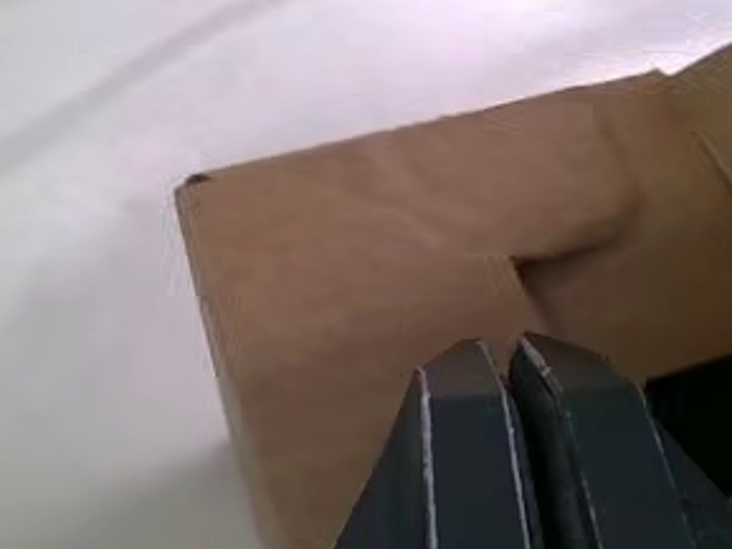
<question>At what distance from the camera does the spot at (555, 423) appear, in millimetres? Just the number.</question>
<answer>71</answer>
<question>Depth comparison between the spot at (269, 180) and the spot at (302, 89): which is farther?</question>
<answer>spot at (302, 89)</answer>
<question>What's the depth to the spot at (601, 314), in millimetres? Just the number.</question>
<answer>108</answer>
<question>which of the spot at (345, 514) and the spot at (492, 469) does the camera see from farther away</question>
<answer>spot at (345, 514)</answer>
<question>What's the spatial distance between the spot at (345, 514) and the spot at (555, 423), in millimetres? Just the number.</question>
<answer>28</answer>
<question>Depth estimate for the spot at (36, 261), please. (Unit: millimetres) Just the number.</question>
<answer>160</answer>
